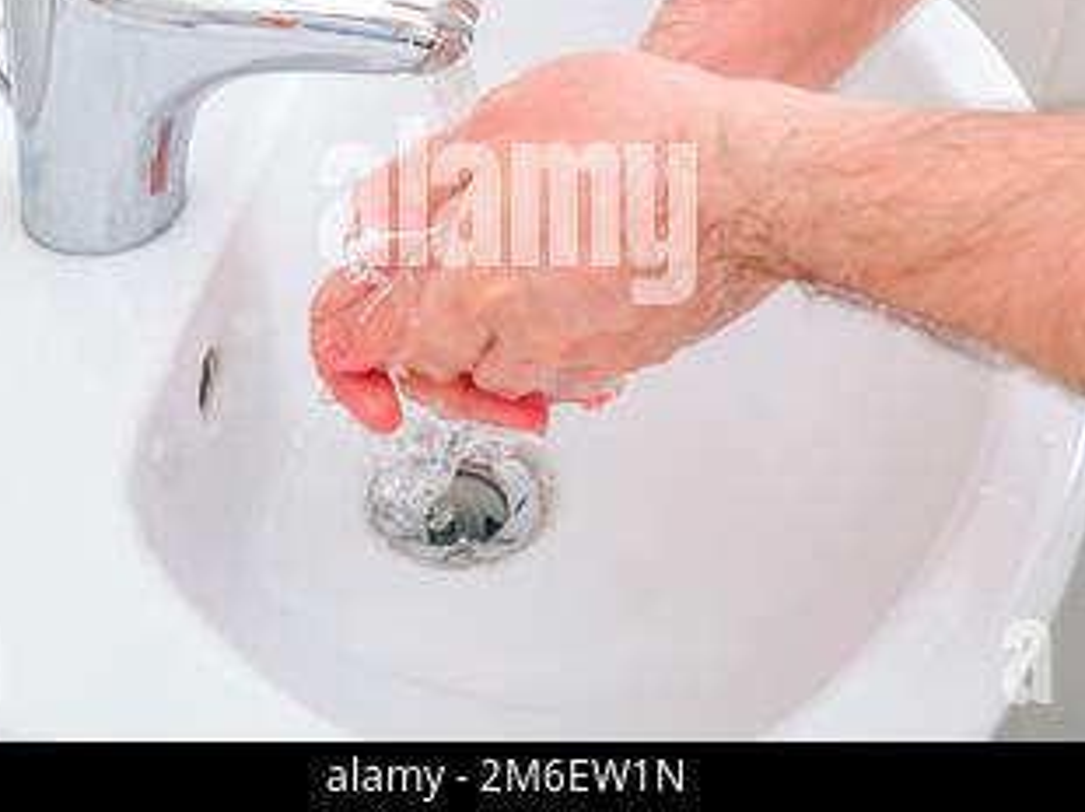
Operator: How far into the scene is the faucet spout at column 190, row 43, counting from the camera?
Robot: 83.1 cm.
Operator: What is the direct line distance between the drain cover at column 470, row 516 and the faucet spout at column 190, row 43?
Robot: 22.0 cm.
